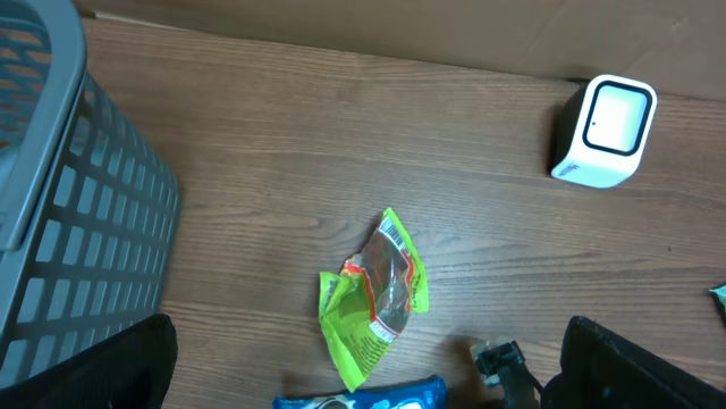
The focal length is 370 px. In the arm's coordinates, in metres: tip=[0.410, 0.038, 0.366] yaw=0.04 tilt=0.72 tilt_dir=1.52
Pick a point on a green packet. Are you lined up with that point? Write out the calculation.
Green packet: pixel (371, 294)
Where the gripper would land if lowered straight down: (341, 312)
Gap right in the picture ≈ 0.033 m
Gap up in the picture ≈ 0.020 m
Picture right, in the arm's axes = (cos(yaw), sin(yaw)) = (cos(0.04), sin(0.04)) = (0.999, 0.040)
Picture up, in the arm's axes = (-sin(yaw), cos(yaw)) = (-0.040, 0.999)
Move = gap right × picture right + gap up × picture up = 0.033 × (0.999, 0.040) + 0.020 × (-0.040, 0.999) = (0.032, 0.021) m
New position = tip + move = (0.410, 0.038) + (0.032, 0.021) = (0.442, 0.059) m
Distance to move = √(0.032² + 0.021²) = 0.038 m
Lined up (within 0.02 m)? 0.038 ≥ 0.02, so no
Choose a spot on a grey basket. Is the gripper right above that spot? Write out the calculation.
Grey basket: pixel (89, 189)
Where the gripper would land if lowered straight down: (341, 312)
Gap right in the picture ≈ -0.194 m
Gap up in the picture ≈ 0.090 m
Picture right, in the arm's axes = (cos(yaw), sin(yaw)) = (cos(0.04), sin(0.04)) = (0.999, 0.040)
Picture up, in the arm's axes = (-sin(yaw), cos(yaw)) = (-0.040, 0.999)
Move = gap right × picture right + gap up × picture up = -0.194 × (0.999, 0.040) + 0.090 × (-0.040, 0.999) = (-0.197, 0.082) m
New position = tip + move = (0.410, 0.038) + (-0.197, 0.082) = (0.213, 0.120) m
Distance to move = √((-0.197)² + 0.082²) = 0.213 m
Lined up (within 0.02 m)? 0.213 ≥ 0.02, so no
